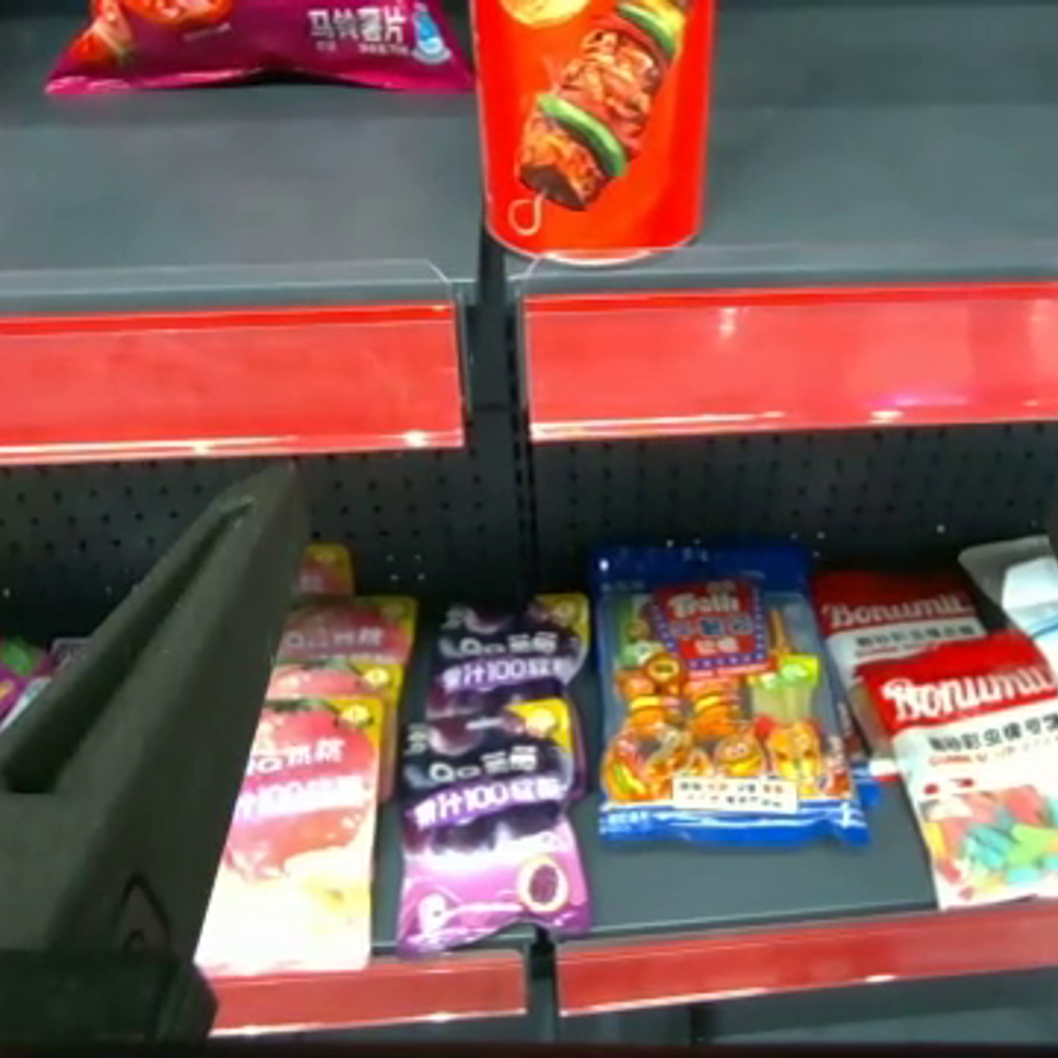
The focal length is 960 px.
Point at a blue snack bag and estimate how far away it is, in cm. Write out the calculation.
Position in the image: (727, 774)
Endpoints: (606, 698), (835, 693)
Apparent span = sqrt((835 - 606)**2 + (698 - 693)**2) = 229 px
True span ~ 15.2 cm
Distance = focal length * true span / apparent span = 960 * 15.2 / 229 = 63.7 cm
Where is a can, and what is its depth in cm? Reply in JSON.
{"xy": [592, 63], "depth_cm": 23.6}
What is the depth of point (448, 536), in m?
0.706
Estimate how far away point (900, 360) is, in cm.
27.0
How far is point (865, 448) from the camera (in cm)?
69.8
